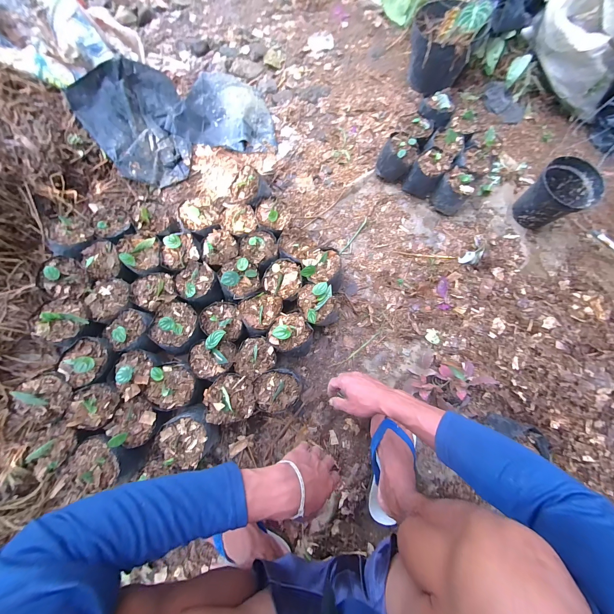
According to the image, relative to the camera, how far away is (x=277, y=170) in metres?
0.830

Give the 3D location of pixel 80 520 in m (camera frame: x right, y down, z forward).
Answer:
(-0.215, 0.203, 0.254)

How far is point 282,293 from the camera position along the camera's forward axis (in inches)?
24.79

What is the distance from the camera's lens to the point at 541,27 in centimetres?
85.4

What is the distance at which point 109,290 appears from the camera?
23.71 inches

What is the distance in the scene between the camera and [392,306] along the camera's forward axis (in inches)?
28.36

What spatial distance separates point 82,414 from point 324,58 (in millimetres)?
1306

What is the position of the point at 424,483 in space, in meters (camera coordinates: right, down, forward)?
(0.259, 0.389, 0.590)

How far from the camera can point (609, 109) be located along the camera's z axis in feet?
2.924

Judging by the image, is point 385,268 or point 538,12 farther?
point 538,12

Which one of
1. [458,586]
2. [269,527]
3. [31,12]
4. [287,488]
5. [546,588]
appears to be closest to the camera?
[546,588]

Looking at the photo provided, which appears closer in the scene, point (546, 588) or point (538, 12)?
point (546, 588)

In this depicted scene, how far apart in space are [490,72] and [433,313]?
2.903ft

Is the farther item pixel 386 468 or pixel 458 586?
pixel 386 468

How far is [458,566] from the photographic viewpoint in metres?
0.212

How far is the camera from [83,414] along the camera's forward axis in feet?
1.749

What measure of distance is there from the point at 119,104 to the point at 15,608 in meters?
0.963

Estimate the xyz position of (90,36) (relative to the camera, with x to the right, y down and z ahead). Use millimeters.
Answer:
(-563, -704, 697)

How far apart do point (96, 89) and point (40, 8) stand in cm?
28.6

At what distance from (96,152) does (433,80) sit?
1.029m

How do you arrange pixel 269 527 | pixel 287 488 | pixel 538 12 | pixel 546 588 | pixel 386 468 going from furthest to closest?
pixel 538 12, pixel 269 527, pixel 386 468, pixel 287 488, pixel 546 588

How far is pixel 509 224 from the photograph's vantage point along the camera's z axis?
804 millimetres

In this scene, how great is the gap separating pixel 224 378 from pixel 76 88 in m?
0.822
